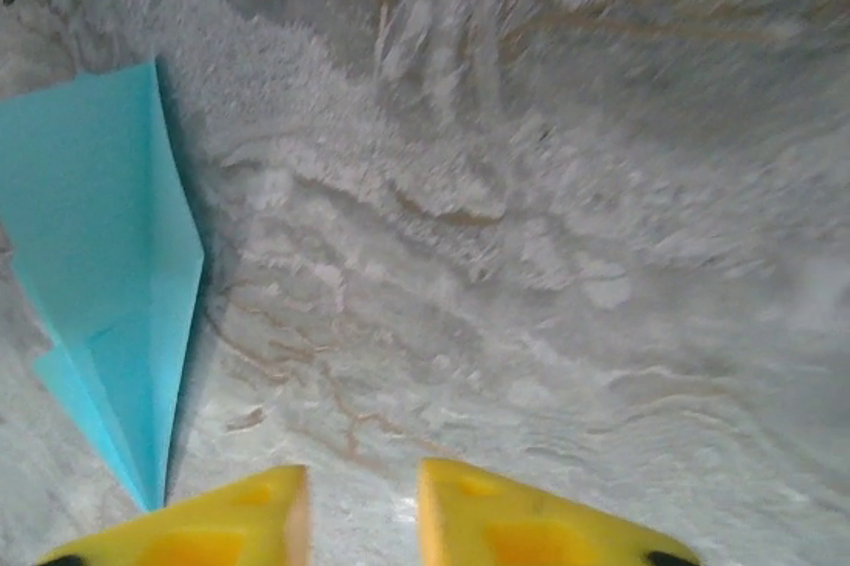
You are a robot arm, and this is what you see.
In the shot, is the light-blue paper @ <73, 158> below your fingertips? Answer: No.
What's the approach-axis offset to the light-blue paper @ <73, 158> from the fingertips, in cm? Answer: 16.8 centimetres more.
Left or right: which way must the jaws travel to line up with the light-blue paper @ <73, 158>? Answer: Left, as far as I can tell.
